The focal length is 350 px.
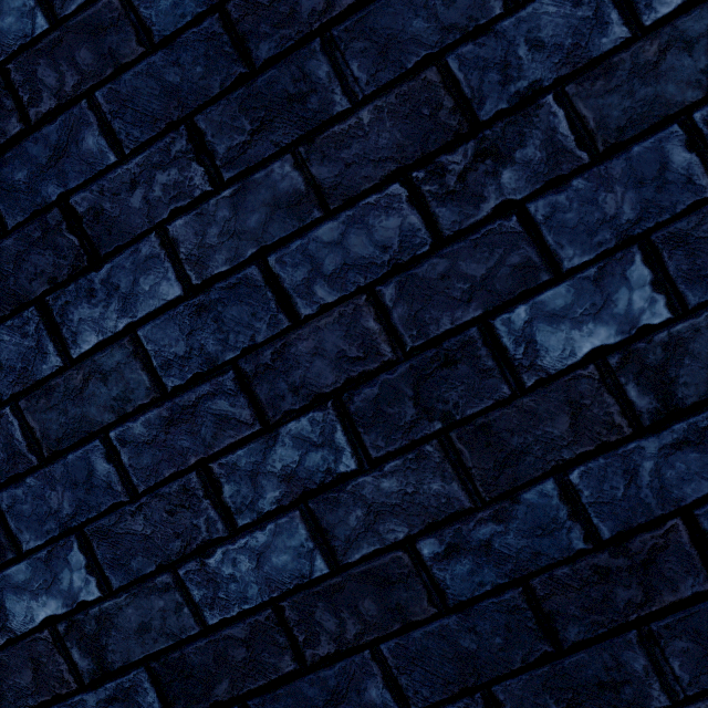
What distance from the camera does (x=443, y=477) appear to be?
0.81m

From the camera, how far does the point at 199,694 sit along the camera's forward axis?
89 cm

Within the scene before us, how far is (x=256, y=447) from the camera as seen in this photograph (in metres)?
0.85

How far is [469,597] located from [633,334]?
69cm

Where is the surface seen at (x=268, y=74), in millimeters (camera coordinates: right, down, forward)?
(-200, -651, 825)

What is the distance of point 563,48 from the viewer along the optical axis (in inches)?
29.9

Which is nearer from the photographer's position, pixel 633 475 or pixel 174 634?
pixel 633 475

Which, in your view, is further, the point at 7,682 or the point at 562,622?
the point at 7,682

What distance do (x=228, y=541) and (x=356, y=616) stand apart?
0.36 metres

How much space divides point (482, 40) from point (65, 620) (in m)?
1.72

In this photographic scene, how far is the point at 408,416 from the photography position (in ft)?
2.67

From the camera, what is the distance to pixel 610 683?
784 mm

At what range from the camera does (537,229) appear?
0.77 meters

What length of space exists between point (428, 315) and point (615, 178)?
0.49 meters

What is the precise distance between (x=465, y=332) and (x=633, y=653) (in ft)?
2.61

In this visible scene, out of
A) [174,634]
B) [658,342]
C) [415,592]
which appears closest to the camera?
[658,342]

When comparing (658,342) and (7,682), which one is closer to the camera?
(658,342)

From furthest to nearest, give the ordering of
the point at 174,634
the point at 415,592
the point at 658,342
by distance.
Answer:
the point at 174,634, the point at 415,592, the point at 658,342

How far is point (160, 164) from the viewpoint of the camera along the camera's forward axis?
0.86 meters

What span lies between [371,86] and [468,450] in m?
0.85

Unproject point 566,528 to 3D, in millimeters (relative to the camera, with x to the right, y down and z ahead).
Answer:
(472, 386, 785)

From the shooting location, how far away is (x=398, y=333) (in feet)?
2.66

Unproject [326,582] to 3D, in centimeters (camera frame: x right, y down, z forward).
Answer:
(-6, 54, 84)
